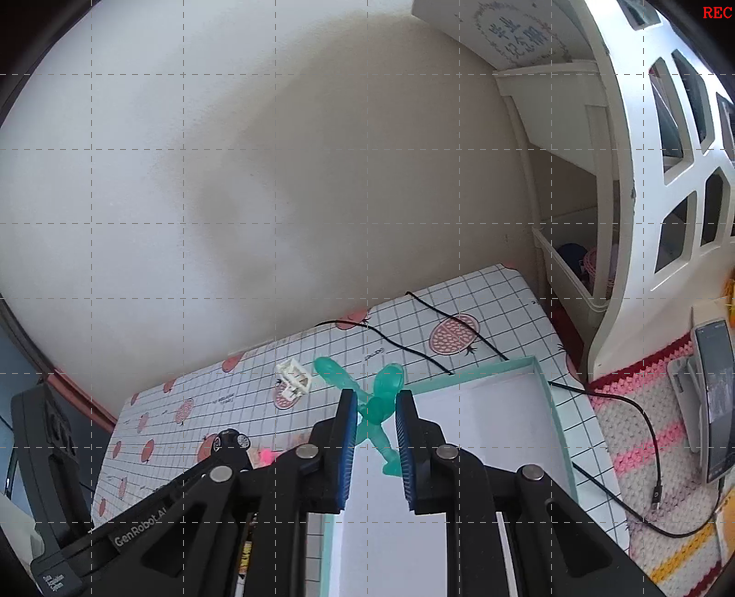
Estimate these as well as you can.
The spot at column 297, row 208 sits 427 mm from the camera.
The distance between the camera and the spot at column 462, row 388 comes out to 292 mm.
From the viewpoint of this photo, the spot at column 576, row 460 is 191 mm away.
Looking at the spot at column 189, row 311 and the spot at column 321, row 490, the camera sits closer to the spot at column 321, row 490.
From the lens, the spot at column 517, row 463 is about 216 mm away.
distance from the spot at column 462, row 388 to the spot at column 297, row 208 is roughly 368 mm
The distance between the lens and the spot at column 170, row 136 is 302 mm.
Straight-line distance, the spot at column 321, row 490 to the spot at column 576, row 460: 255 mm.
